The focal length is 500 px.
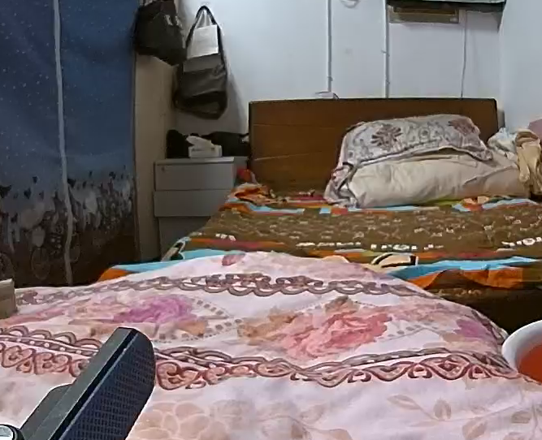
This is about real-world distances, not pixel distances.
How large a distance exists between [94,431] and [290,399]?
0.175 meters

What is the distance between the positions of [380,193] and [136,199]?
1068mm

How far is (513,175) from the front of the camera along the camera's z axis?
7.010 ft

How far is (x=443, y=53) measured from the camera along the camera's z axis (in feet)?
8.799

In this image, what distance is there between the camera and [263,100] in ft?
9.050

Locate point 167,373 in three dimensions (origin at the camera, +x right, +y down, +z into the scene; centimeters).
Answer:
(-6.6, 9.5, 29.7)

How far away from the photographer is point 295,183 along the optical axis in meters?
2.732

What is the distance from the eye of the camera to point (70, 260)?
1469 millimetres

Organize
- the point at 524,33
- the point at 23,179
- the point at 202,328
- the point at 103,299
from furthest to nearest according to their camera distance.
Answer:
the point at 524,33 > the point at 23,179 > the point at 103,299 > the point at 202,328

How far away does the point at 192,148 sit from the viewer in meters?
2.519

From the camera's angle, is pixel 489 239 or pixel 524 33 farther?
pixel 524 33

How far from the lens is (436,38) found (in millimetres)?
2675

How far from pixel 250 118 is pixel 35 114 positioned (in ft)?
5.310

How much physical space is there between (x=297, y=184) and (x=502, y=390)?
8.263 ft

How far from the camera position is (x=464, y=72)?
2.680 m

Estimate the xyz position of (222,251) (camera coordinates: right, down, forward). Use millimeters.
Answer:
(-113, 72, 1153)

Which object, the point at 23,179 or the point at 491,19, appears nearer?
the point at 23,179
